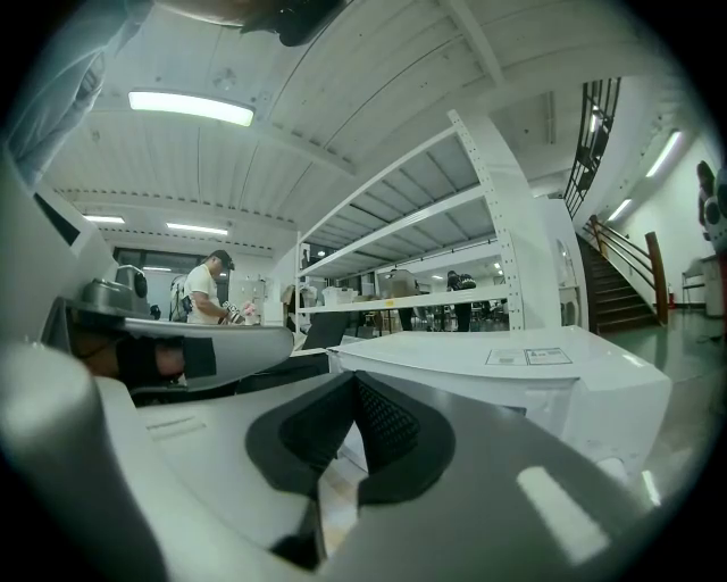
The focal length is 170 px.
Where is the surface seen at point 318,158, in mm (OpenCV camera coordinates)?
(-490, -1474, 1649)

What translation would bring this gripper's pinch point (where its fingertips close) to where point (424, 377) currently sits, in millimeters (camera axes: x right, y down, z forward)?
(78, 49, 69)

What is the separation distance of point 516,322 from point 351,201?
129.1cm

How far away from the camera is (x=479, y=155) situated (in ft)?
1.814

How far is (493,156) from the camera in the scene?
32.30 inches

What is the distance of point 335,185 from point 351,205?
4.414 feet

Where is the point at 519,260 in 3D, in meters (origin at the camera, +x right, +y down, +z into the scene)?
(0.888, -0.154, 0.759)

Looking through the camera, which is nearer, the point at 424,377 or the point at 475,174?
the point at 424,377

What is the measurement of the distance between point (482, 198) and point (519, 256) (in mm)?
467

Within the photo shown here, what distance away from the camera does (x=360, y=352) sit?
10.60 inches

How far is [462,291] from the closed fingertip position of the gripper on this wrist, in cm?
67.7

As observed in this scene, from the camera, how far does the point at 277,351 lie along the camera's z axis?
3.81 inches

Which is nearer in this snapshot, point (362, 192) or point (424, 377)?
point (424, 377)

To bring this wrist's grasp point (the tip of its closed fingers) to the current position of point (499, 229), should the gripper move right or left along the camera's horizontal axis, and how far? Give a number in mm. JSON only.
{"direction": "right", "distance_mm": 525}

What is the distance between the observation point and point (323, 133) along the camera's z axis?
1.485 meters

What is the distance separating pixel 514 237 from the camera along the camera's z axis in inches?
30.67

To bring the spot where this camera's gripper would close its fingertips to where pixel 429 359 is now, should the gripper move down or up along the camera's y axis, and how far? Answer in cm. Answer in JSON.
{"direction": "down", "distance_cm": 3.6}

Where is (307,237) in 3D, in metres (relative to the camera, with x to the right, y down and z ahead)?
(-0.617, -0.582, 1.854)

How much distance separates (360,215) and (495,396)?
5.239 feet

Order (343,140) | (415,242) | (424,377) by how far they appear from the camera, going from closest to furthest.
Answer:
(424,377), (415,242), (343,140)

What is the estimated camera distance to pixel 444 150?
782 mm

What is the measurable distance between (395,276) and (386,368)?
111.8cm

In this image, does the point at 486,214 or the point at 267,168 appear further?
the point at 267,168

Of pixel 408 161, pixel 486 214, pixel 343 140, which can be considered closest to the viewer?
pixel 486 214

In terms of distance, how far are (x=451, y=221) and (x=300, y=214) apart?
3.003 m

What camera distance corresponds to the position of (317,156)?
1.628m

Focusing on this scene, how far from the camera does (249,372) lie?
79mm
